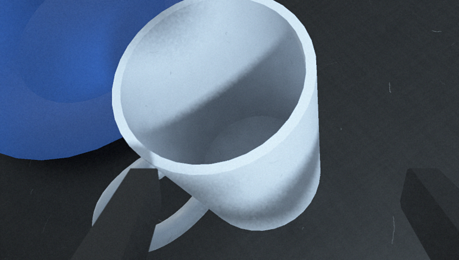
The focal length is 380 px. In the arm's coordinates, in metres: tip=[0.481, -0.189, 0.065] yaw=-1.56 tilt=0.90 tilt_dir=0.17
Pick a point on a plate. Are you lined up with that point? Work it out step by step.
Plate: at (63, 72)
Going straight down, the gripper lands at: (301, 239)
Gap right in the image ≈ -0.154 m
Gap up in the image ≈ 0.115 m
Image right, in the arm's axes = (cos(yaw), sin(yaw)) = (cos(-1.56), sin(-1.56)) = (0.011, -1.000)
Image up, in the arm's axes = (-sin(yaw), cos(yaw)) = (1.000, 0.011)
Move = gap right · image right + gap up · image up = -0.154 · (0.011, -1.000) + 0.115 · (1.000, 0.011) = (0.113, 0.155) m
New position = tip + move = (0.481, -0.189) + (0.113, 0.155) = (0.594, -0.034) m
Length of the move = √(0.113² + 0.155²) = 0.192 m
Lined up (within 0.02 m)? 0.192 ≥ 0.02, so no
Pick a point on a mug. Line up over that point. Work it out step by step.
Mug: at (222, 111)
Going straight down, the gripper lands at: (301, 239)
Gap right in the image ≈ -0.035 m
Gap up in the image ≈ 0.063 m
Image right, in the arm's axes = (cos(yaw), sin(yaw)) = (cos(-1.56), sin(-1.56)) = (0.011, -1.000)
Image up, in the arm's axes = (-sin(yaw), cos(yaw)) = (1.000, 0.011)
Move = gap right · image right + gap up · image up = -0.035 · (0.011, -1.000) + 0.063 · (1.000, 0.011) = (0.063, 0.036) m
New position = tip + move = (0.481, -0.189) + (0.063, 0.036) = (0.544, -0.153) m
Length of the move = √(0.063² + 0.036²) = 0.073 m
Lined up already (within 0.02 m)? 0.073 ≥ 0.02, so no
